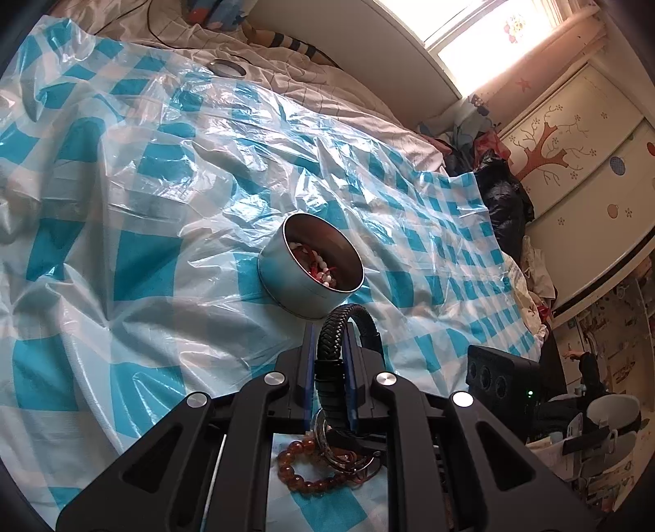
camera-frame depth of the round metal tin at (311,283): 20.6 centimeters.
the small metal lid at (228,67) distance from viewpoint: 43.5 centimeters.
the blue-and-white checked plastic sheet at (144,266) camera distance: 15.8 centimeters.
